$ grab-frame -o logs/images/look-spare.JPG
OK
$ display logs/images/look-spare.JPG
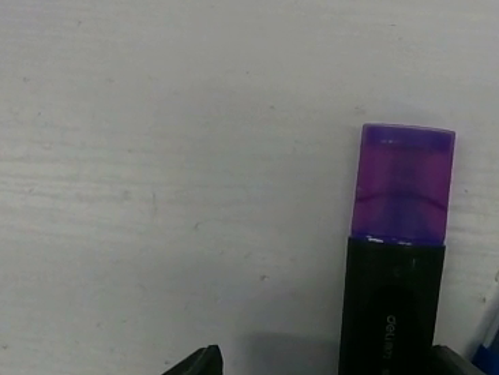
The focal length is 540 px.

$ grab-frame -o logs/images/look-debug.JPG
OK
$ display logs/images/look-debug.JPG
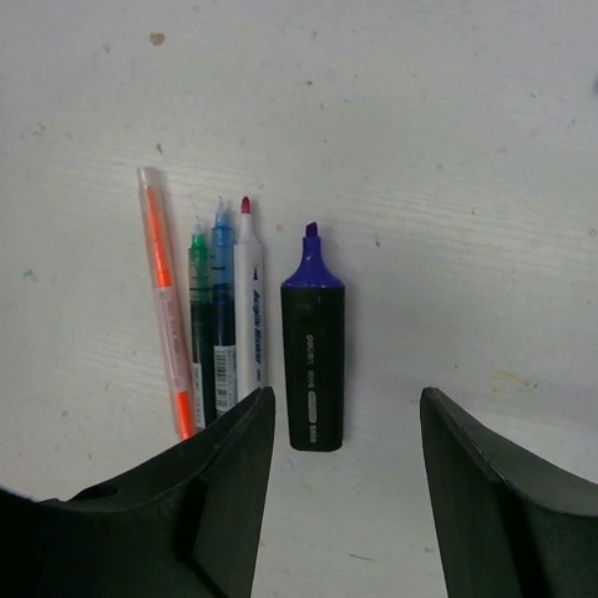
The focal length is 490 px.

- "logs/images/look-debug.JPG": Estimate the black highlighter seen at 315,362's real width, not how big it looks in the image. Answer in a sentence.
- My estimate is 2.6 centimetres.
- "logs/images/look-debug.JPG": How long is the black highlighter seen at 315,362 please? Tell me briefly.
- 9.7 centimetres, roughly.
